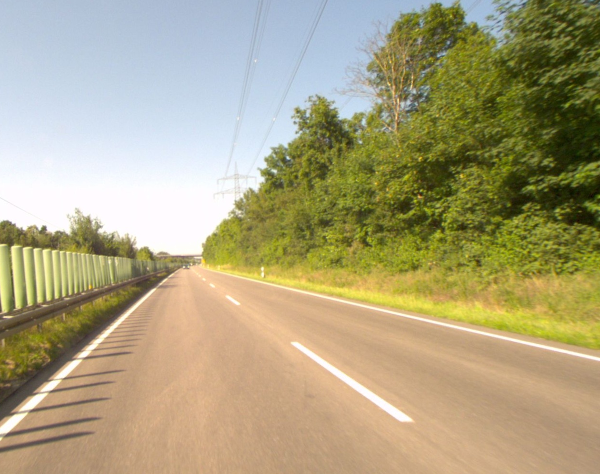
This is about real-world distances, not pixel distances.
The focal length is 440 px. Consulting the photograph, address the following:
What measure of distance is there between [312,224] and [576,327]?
24218 mm

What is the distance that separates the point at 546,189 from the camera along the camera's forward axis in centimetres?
1364

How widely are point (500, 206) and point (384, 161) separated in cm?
947

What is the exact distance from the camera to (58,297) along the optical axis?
31.8 ft

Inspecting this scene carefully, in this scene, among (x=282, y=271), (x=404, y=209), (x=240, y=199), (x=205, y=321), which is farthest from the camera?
(x=240, y=199)

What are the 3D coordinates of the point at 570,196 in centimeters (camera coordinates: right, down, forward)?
(699, -103, 1465)

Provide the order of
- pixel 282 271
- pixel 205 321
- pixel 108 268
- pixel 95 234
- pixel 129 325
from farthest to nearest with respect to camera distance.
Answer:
pixel 282 271 → pixel 95 234 → pixel 108 268 → pixel 205 321 → pixel 129 325

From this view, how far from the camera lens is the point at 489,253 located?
55.2ft

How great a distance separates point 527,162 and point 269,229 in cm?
3642

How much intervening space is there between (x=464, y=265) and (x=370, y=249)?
6.61 metres

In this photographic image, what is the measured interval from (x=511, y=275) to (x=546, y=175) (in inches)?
122

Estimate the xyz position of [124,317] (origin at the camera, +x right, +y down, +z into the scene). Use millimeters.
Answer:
(-5582, 2527, 12859)

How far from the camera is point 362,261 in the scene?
1024 inches

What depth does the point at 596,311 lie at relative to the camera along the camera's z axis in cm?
1127

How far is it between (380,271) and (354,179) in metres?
5.29

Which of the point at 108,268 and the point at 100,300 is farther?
the point at 108,268

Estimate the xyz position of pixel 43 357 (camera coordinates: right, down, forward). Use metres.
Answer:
(-4.45, 2.09, 6.63)

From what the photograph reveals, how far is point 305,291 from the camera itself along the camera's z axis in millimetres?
22173

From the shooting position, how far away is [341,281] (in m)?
24.6

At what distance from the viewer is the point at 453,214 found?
18022 millimetres

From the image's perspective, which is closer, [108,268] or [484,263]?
[484,263]

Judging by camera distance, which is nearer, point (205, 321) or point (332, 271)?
point (205, 321)

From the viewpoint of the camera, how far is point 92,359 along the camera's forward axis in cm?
693
